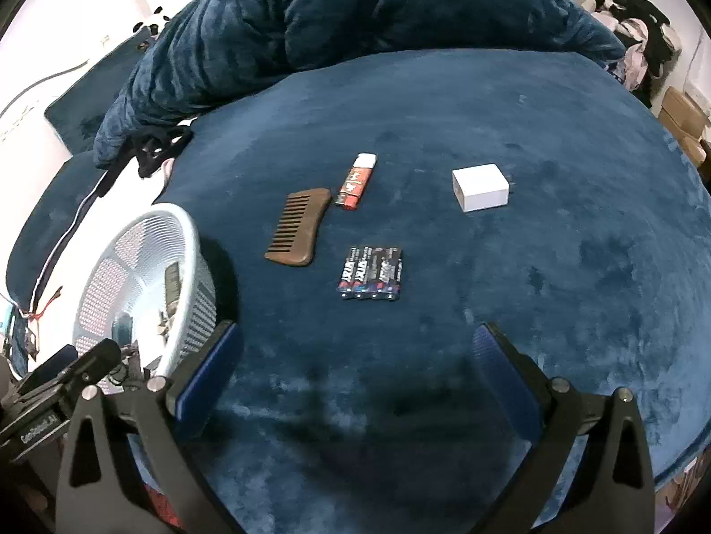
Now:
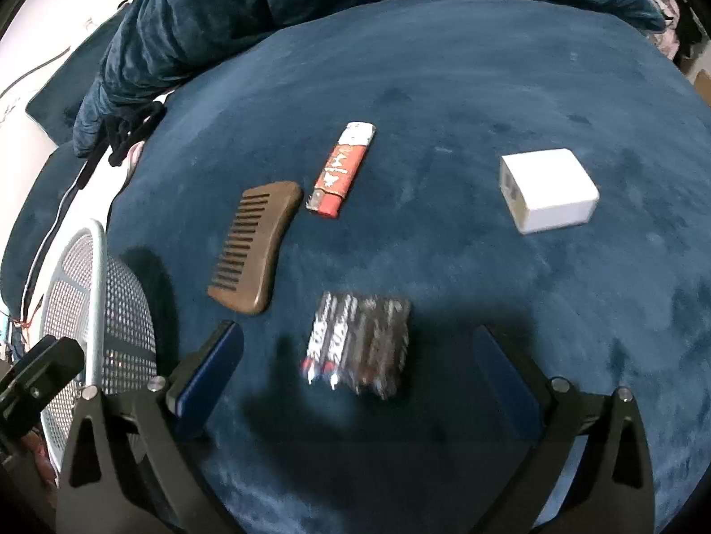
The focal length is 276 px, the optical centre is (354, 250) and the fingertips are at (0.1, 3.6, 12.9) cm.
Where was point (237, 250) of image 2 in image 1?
[288, 229]
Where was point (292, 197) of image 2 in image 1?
[326, 197]
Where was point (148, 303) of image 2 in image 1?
[209, 271]
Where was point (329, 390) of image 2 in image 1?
[355, 299]
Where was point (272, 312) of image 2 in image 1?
[315, 263]
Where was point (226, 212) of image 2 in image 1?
[274, 208]
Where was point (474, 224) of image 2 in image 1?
[437, 209]
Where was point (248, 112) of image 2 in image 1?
[280, 141]
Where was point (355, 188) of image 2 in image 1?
[365, 193]
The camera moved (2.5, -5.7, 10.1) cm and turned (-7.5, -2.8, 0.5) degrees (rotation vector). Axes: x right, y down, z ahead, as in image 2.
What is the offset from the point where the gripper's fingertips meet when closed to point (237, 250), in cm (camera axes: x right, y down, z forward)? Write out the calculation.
Match in image 1: (288, 229)
Lens distortion: too large to triangulate
Depth by eye ≈ 17.3 cm
Right of the camera ≈ -7.8 cm
Down from the camera ≈ 0.0 cm
Offset = (right, down, depth) - fingertips = (-7.8, 0.0, 17.3) - (0.1, 3.6, 12.9) = (-7.9, -3.6, 4.4) cm
Between the fingers? no
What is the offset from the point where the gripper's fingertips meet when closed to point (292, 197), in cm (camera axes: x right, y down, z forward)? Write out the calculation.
Match in image 1: (326, 197)
Lens distortion: small
Without the rotation = (326, 197) rotated by (7.5, 2.8, -0.5) degrees = (338, 159)
Parallax in x = 338 - 292 = 46 px
Pixels from centre = 338 - 354 = -16 px
Depth = (focal length * move right - pixels from centre * move ahead) / parallax = (276 * 2.5 - (-16) * 10.1) / 46 = (690 - (-161.6)) / 46 = 851.6 / 46 = 18.5 cm
Right of the camera ≈ -4.3 cm
Down from the camera ≈ -3.7 cm
Offset = (right, down, depth) - fingertips = (-4.3, -3.7, 18.5) - (0.1, 3.6, 12.9) = (-4.4, -7.3, 5.6) cm
Between the fingers? no
